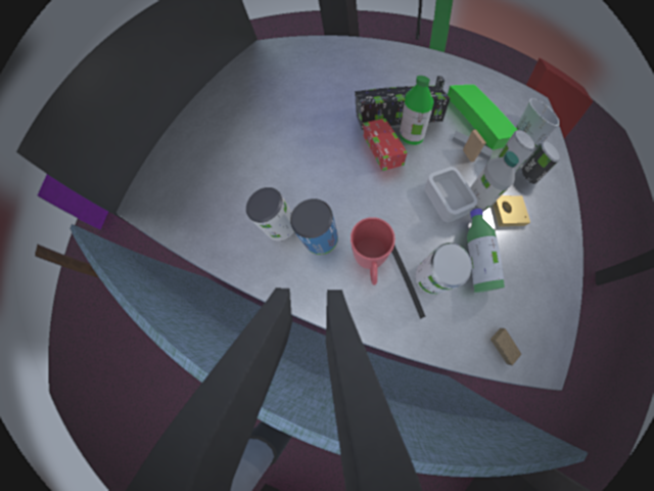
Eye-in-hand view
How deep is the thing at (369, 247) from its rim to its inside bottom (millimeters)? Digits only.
87
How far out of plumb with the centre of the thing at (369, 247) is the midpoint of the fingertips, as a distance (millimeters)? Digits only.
132
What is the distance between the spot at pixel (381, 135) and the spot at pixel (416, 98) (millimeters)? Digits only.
124
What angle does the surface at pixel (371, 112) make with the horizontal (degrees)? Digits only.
90
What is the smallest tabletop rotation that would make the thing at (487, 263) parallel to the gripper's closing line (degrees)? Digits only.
89
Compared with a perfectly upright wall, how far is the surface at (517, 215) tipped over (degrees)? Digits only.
89
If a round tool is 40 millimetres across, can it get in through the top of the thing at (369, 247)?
yes
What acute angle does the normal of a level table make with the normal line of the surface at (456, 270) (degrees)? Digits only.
0
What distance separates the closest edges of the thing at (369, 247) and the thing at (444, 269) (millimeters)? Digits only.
62
